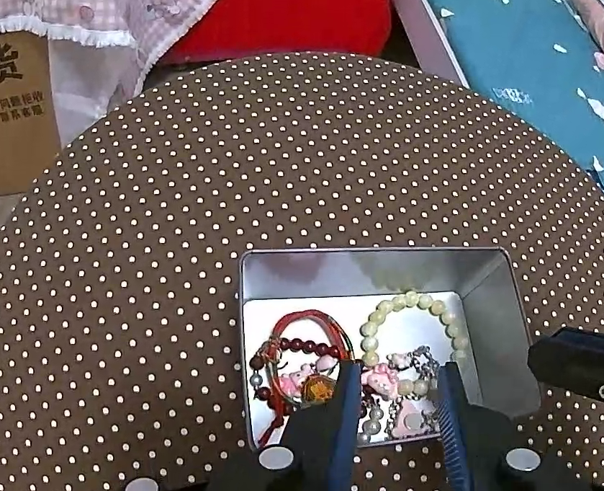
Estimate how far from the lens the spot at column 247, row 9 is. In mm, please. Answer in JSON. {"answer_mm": 1071}
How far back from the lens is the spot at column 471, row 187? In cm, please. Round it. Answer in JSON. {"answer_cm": 32}
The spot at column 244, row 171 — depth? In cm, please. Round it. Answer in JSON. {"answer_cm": 30}
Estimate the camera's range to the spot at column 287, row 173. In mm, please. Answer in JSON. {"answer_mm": 304}
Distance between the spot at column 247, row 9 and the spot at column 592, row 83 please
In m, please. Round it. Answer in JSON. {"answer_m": 0.92}
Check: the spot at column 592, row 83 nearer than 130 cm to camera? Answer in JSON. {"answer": true}
